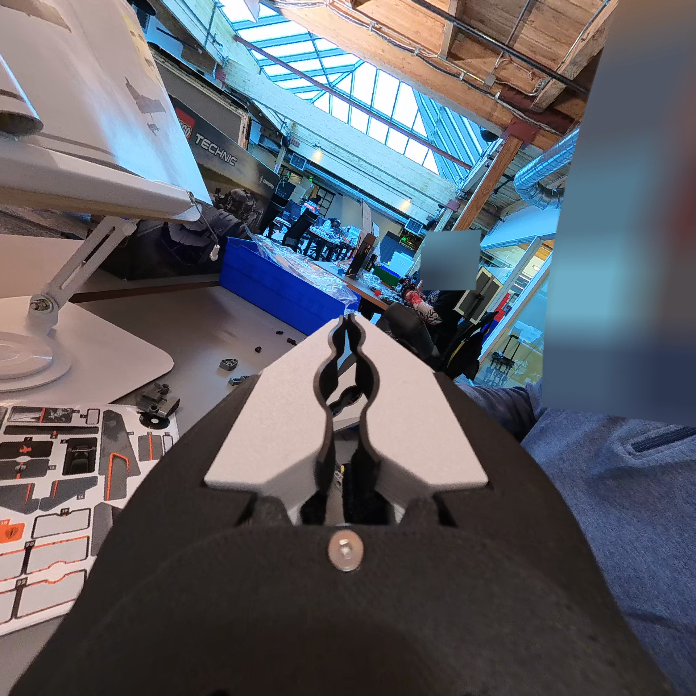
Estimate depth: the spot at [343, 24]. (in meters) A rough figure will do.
3.52 meters

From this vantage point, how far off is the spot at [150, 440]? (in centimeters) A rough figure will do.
24 centimeters

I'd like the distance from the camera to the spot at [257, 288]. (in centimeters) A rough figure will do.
61 centimeters

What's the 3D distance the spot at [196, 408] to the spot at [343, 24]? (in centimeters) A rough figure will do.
512 centimeters

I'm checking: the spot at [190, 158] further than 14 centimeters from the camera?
Yes

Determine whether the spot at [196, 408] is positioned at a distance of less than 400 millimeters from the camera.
Yes

